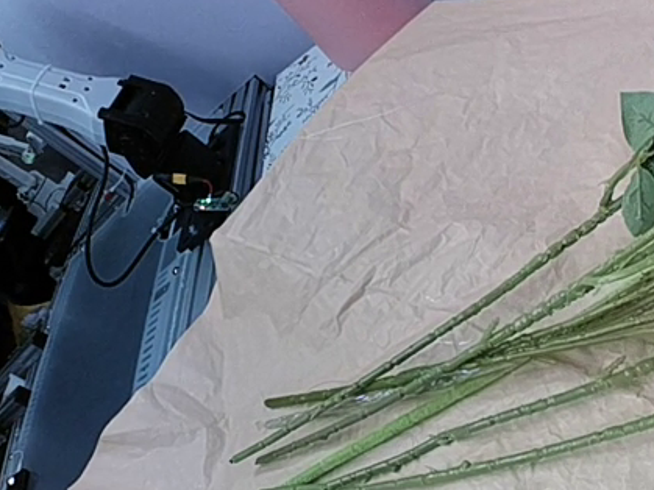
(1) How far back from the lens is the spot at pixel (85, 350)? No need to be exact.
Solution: 25 inches
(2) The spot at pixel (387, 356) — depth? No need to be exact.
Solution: 11 inches
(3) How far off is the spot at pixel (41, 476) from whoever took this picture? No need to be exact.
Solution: 22 inches
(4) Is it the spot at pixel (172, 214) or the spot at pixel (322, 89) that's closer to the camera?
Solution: The spot at pixel (322, 89)
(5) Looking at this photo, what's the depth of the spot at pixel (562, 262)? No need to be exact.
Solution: 10 inches
